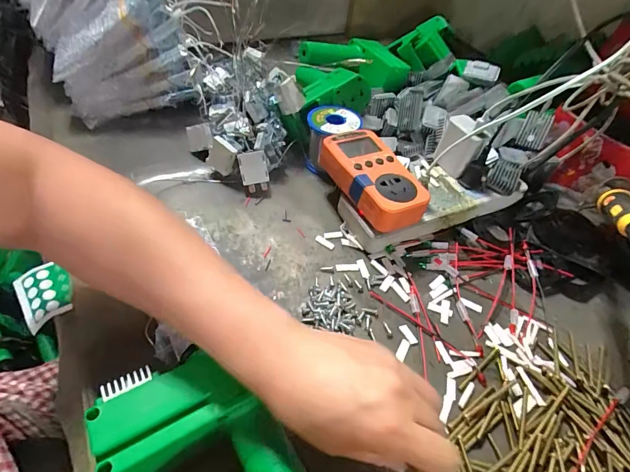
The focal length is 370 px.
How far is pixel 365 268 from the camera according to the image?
379 mm

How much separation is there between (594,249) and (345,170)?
29.4cm

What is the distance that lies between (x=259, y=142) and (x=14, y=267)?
2.479 feet

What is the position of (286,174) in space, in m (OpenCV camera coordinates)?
(-0.035, -0.077, 0.465)

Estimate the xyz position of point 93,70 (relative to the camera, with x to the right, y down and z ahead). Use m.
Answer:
(-0.268, -0.200, 0.450)

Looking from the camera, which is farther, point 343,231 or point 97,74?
point 97,74

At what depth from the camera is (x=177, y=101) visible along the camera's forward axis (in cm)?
51.8

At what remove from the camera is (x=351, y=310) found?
13.43 inches

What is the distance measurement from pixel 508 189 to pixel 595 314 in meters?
0.16

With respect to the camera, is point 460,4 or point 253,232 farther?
point 460,4

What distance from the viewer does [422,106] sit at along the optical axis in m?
0.52

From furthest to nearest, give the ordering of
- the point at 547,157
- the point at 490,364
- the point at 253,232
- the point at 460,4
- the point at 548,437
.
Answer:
the point at 460,4 → the point at 547,157 → the point at 253,232 → the point at 490,364 → the point at 548,437

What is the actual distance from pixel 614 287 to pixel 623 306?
2.1cm

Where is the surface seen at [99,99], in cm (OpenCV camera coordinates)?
(-27.8, -17.6, 47.9)

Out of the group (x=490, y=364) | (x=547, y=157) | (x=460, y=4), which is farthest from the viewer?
(x=460, y=4)

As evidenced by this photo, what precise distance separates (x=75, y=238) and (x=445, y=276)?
32.3 centimetres

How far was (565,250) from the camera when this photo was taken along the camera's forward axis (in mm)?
404

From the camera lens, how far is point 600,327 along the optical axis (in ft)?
1.19

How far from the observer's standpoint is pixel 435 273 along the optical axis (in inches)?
15.10

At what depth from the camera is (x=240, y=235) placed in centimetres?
39.1

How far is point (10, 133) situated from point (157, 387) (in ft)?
0.60

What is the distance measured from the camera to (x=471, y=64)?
0.53 meters
